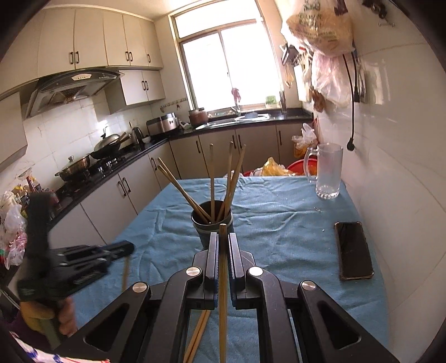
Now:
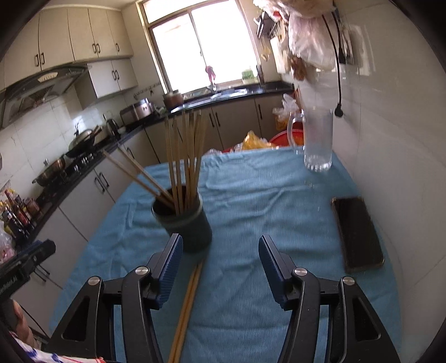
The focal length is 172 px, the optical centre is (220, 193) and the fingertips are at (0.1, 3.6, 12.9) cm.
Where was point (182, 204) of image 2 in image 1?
[214, 217]
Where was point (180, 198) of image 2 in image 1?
[212, 211]
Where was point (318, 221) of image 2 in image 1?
[321, 240]
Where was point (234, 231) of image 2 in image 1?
[253, 242]
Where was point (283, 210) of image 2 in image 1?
[294, 228]
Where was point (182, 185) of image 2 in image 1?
[215, 201]
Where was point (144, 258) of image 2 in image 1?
[174, 258]
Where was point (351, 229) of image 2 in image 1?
[348, 248]
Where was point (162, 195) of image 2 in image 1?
[197, 207]
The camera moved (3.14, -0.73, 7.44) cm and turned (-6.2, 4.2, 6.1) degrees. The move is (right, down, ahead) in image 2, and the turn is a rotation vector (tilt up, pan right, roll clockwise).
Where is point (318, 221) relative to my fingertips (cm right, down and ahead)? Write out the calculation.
Same point in image 1: (321, 240)
Lens distortion: too large to triangulate
Estimated depth ≈ 27.8 cm
Right of the camera ≈ 18.2 cm
Down from the camera ≈ 5.3 cm
Offset = (right, down, depth) - fingertips = (18.2, 5.3, 27.8) - (0.1, 3.6, 12.9) = (18.1, 1.7, 14.9) cm
Between the fingers? no
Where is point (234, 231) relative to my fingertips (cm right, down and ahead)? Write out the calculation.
Same point in image 1: (253, 242)
Lens distortion: too large to triangulate
Estimated depth ≈ 31.6 cm
Right of the camera ≈ 2.7 cm
Down from the camera ≈ 7.1 cm
Offset = (right, down, depth) - fingertips = (2.7, 7.1, 31.6) - (0.1, 3.6, 12.9) = (2.6, 3.5, 18.7) cm
Between the fingers? no
